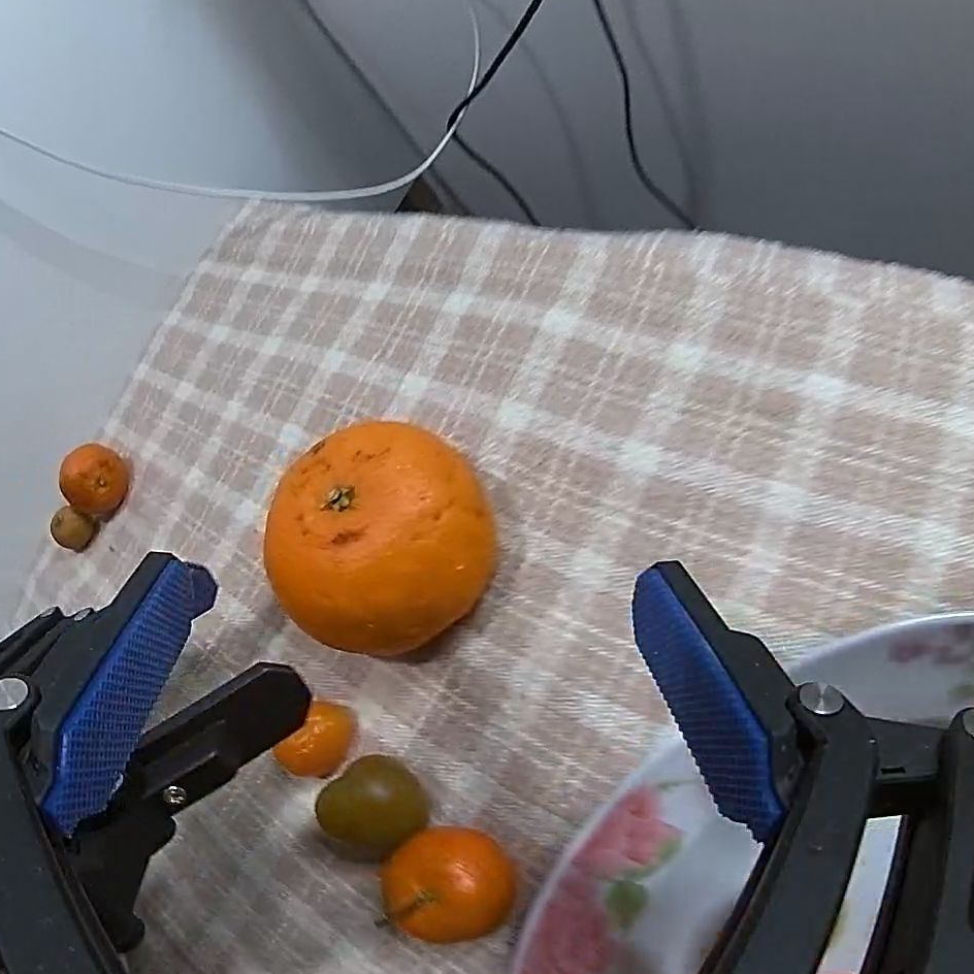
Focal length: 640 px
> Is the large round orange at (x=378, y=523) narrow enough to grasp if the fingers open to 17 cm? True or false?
True.
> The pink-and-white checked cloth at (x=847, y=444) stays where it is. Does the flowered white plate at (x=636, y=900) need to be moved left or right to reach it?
Right.
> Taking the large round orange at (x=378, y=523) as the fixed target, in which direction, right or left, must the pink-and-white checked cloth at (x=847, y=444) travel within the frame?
Left.
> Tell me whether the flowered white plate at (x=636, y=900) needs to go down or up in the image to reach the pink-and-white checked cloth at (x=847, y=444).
Up.
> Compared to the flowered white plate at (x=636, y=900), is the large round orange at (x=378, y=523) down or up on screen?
Up.
